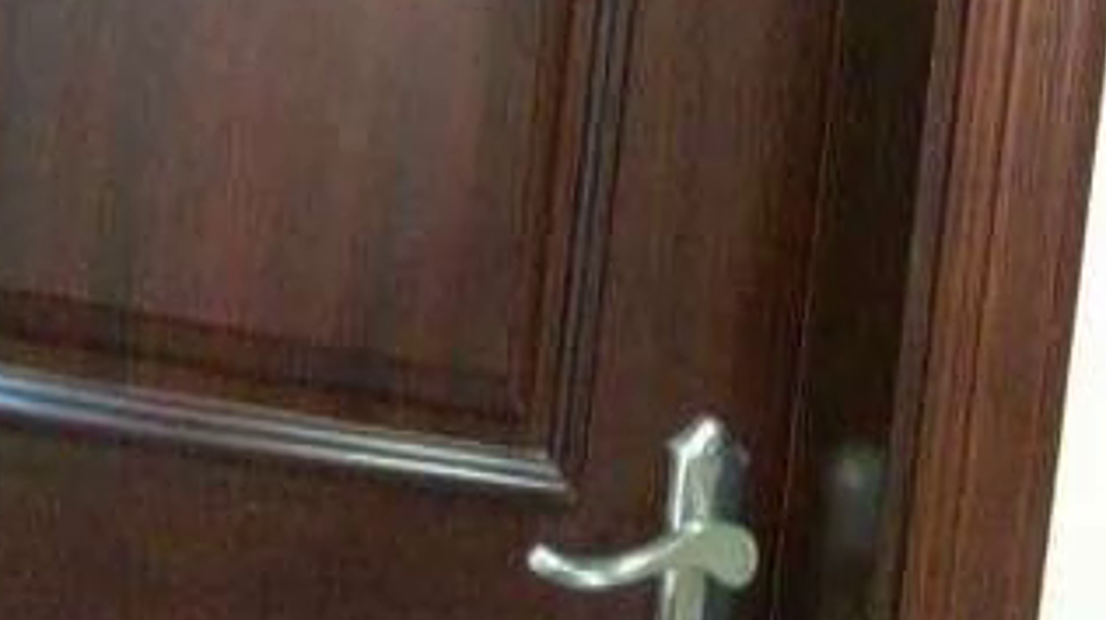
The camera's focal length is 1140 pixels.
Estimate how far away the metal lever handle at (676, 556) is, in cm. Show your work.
Physical size ≈ 11.4 cm
Edge pixels: (530, 560), (757, 554)
Apparent size = √((757 - 530)² + (560 - 554)²) = 227 px
Distance from the camera = focal length · physical size / apparent size = 1140 · 11.4 / 227 = 57.3 cm
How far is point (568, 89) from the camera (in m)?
0.57
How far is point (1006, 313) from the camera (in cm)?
50.6
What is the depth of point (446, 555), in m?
0.57
